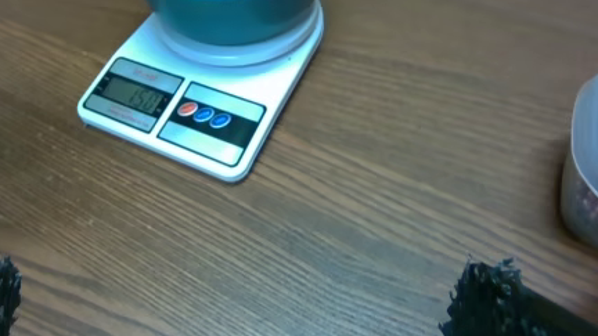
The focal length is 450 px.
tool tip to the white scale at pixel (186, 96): 27 centimetres
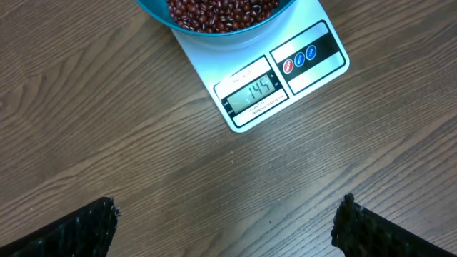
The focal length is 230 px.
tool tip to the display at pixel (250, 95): 18 centimetres
